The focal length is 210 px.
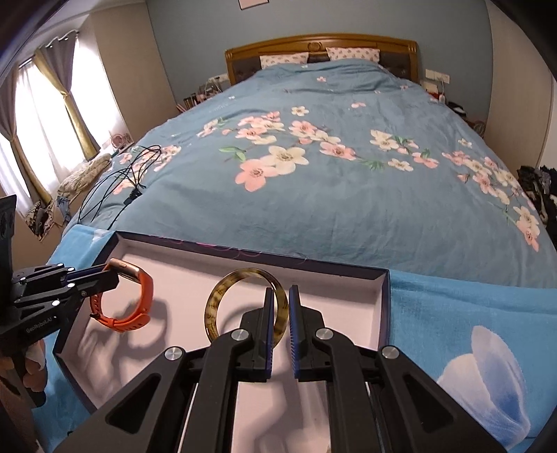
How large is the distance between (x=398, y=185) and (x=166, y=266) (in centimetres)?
38.4

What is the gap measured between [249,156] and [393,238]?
0.310 metres

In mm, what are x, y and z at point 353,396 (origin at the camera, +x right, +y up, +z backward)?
(19, -40, -43)

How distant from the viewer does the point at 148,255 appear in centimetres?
21.2

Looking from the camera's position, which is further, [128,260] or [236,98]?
[236,98]

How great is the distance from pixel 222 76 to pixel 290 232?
92.37 inches

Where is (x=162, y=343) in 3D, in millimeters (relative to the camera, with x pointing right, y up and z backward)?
(-99, -87, -147)

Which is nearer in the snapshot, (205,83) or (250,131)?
(250,131)

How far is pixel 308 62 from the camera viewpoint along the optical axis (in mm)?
1338

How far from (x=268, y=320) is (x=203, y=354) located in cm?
3.1

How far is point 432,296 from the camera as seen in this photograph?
13.1 centimetres

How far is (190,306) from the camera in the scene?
0.167 m

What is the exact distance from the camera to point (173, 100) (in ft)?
6.822

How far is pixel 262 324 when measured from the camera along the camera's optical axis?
8.3cm

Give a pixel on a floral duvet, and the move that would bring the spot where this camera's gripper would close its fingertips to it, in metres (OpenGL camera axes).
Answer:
(331, 174), offset (0.091, 0.156, -0.234)

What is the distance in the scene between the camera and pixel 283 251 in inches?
12.58

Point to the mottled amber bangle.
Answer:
(223,296)

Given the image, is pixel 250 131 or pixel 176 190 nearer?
pixel 176 190

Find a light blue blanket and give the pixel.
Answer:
[470,314]

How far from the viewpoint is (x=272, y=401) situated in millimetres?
112
